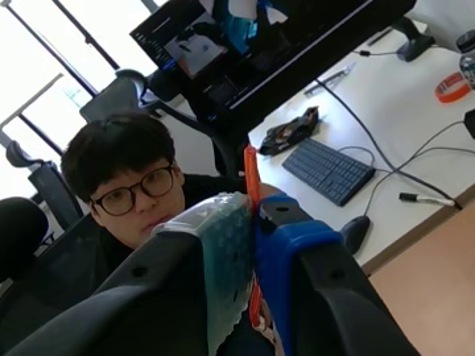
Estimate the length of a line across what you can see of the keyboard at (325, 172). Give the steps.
Physical size ≈ 11.8 cm
Endpoints: (315, 189), (340, 151)
Apparent size = √((340 − 315)² + (189 − 151)²) = 45 px
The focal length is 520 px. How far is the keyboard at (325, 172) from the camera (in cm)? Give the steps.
Depth = focal length × physical size ÷ apparent size = 520 × 11.8 ÷ 45 = 136.4 cm
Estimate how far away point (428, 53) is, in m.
1.462
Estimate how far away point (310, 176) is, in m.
1.342
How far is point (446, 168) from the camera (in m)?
1.009
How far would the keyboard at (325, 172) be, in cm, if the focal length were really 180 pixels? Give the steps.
Depth = focal length × physical size ÷ apparent size = 180 × 11.8 ÷ 45 = 47.2 cm
